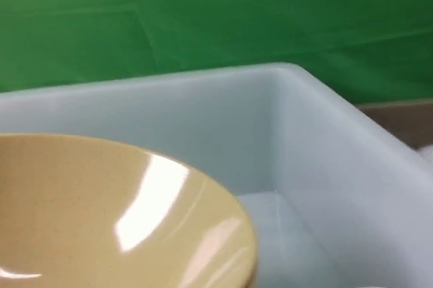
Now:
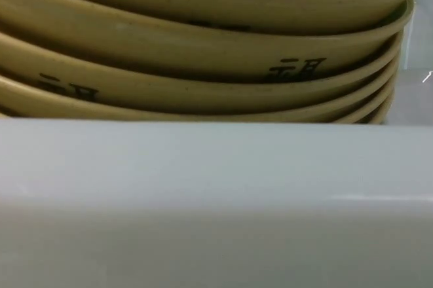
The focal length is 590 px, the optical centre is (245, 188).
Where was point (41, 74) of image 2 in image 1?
out of view
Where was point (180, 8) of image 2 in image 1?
out of view
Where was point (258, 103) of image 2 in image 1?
out of view
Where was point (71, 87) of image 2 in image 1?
out of view
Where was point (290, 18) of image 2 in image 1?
out of view
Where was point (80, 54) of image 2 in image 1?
out of view
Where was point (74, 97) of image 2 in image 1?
out of view
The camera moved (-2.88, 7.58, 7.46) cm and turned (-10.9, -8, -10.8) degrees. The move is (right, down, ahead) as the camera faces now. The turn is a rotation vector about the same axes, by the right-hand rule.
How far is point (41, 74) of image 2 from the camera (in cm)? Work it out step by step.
Match in image 1: out of view, so can't triangulate
Depth by eye ≈ 19.4 cm
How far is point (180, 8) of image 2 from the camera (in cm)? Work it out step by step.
Match in image 1: out of view, so can't triangulate
Depth by eye ≈ 17.4 cm
